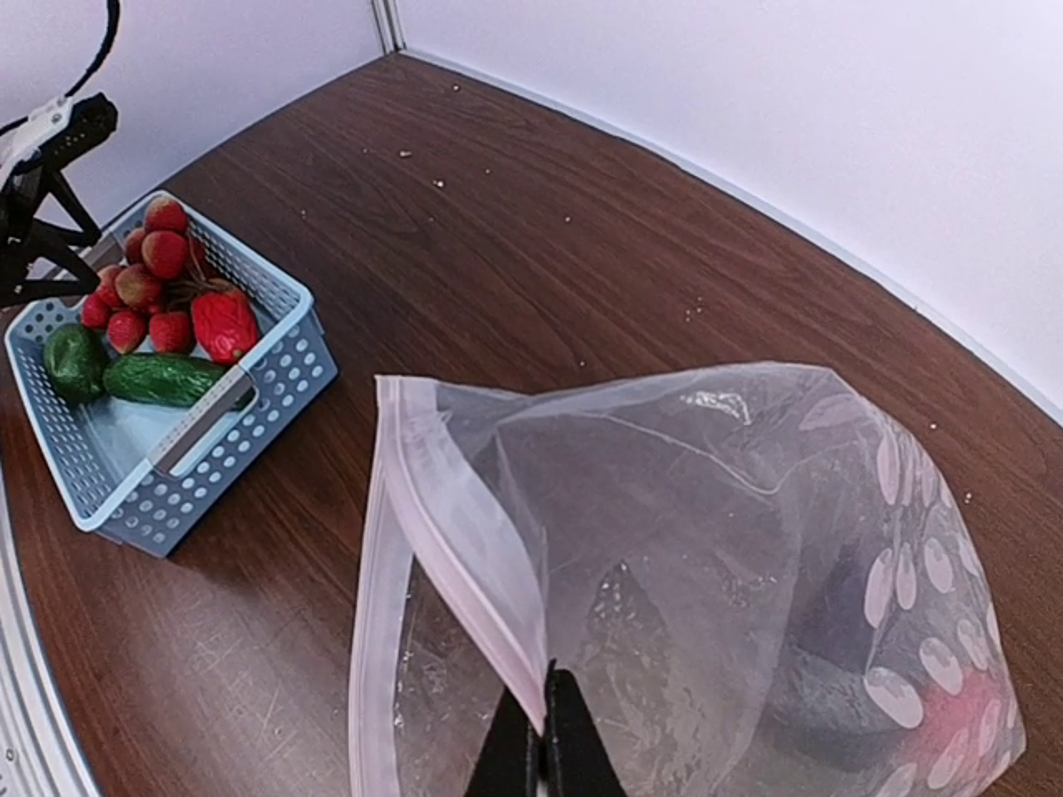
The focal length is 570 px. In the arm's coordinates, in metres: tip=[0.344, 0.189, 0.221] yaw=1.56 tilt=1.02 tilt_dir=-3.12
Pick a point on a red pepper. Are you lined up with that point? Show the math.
Red pepper: pixel (223, 316)
Going straight down, the gripper lands at: (567, 725)
Error right in the picture ≈ -0.249 m
Error up in the picture ≈ 0.257 m
Picture right, in the arm's axes = (cos(yaw), sin(yaw)) = (cos(1.56), sin(1.56)) = (0.011, 1.000)
Picture up, in the arm's axes = (-sin(yaw), cos(yaw)) = (-1.000, 0.011)
Move = error right × picture right + error up × picture up = -0.249 × (0.011, 1.000) + 0.257 × (-1.000, 0.011) = (-0.260, -0.246) m
Target = tip + move = (0.344, 0.189) + (-0.260, -0.246) = (0.084, -0.057) m
Distance to move = √((-0.260)² + (-0.246)²) = 0.358 m
Lined up (within 0.02 m)? 0.358 ≥ 0.02, so no
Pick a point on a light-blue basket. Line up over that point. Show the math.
Light-blue basket: pixel (138, 469)
Going straight down, the gripper lands at: (567, 725)
Error right in the picture ≈ -0.238 m
Error up in the picture ≈ 0.109 m
Picture right, in the arm's axes = (cos(yaw), sin(yaw)) = (cos(1.56), sin(1.56)) = (0.011, 1.000)
Picture up, in the arm's axes = (-sin(yaw), cos(yaw)) = (-1.000, 0.011)
Move = error right × picture right + error up × picture up = -0.238 × (0.011, 1.000) + 0.109 × (-1.000, 0.011) = (-0.112, -0.237) m
Target = tip + move = (0.344, 0.189) + (-0.112, -0.237) = (0.232, -0.048) m
Distance to move = √((-0.112)² + (-0.237)²) = 0.262 m
Lined up already (within 0.02 m)? 0.262 ≥ 0.02, so no
